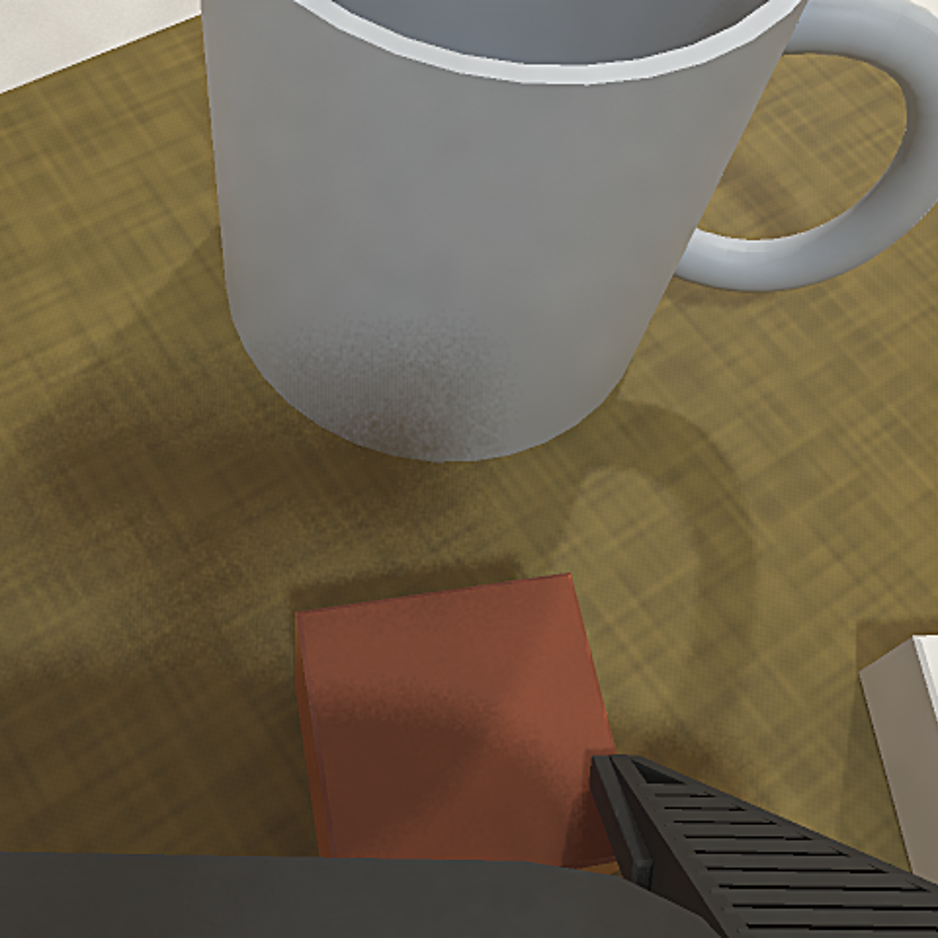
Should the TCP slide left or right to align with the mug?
right
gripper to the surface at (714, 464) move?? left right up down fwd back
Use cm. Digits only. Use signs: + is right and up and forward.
(+8, +2, +8)
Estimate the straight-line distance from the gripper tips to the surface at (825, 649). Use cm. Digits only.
11
